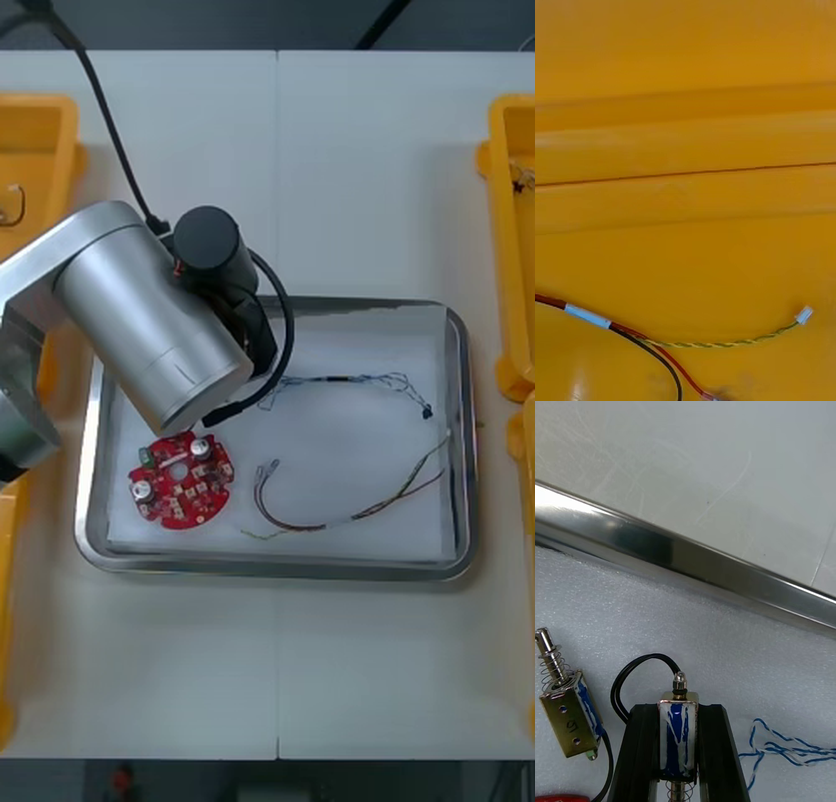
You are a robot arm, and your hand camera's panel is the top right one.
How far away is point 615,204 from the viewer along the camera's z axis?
136mm

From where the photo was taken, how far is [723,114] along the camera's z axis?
5.39 inches

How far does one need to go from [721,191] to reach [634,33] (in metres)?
0.086

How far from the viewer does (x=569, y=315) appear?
0.217 metres

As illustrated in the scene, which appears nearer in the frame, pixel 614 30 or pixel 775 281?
pixel 614 30

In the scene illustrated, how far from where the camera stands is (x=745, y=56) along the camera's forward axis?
186 millimetres

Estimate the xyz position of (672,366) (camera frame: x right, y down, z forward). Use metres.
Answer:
(-0.007, 0.085, 0.223)

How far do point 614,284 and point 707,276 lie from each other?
44 mm

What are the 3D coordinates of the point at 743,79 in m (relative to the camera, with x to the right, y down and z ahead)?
(0.024, -0.048, 0.188)

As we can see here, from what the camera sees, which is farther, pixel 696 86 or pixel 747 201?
pixel 696 86

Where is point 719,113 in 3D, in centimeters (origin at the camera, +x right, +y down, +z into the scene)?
(1.0, -2.6, 14.1)

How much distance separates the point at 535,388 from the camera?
22.8 cm

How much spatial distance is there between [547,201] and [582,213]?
0.011 metres

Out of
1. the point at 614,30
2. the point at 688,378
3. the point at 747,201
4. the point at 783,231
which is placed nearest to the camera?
the point at 747,201

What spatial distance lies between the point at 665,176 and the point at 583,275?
98 mm

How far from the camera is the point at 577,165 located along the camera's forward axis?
0.134 metres

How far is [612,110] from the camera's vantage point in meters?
0.170

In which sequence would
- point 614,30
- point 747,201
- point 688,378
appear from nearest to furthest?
point 747,201 → point 614,30 → point 688,378

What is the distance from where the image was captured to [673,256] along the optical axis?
0.208 meters

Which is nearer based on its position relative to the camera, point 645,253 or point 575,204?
point 575,204

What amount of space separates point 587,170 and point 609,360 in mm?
127

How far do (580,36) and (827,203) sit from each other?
0.385 ft

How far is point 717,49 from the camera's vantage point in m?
0.185
